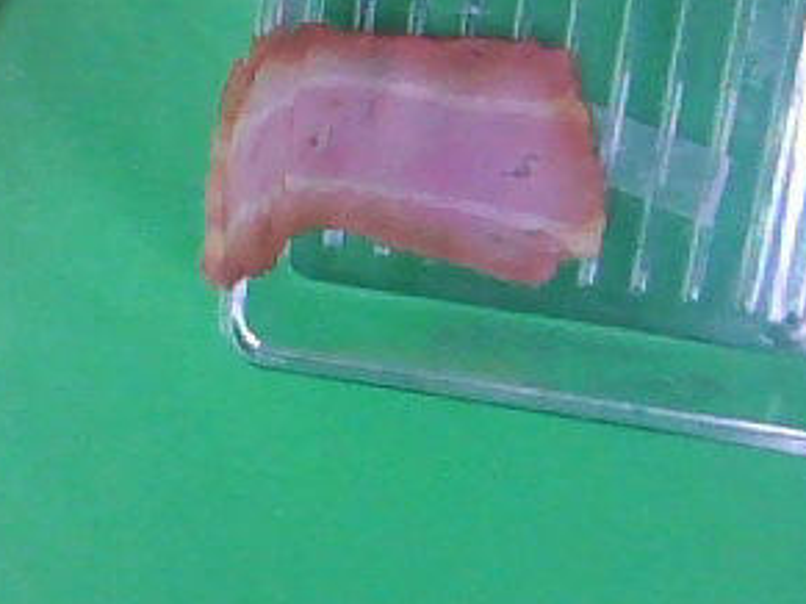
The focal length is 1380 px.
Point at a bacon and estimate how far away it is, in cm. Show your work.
Position in the image: (430, 148)
Edges: (404, 37), (404, 247)
Size in pixels = 247 - 37 = 210 px
Physical size ≈ 4.4 cm
Distance from the camera = focal length × physical size / size in pixels = 1380 × 4.4 / 210 = 28.9 cm
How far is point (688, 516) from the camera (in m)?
0.303
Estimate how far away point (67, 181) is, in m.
0.300
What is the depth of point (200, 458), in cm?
30.9
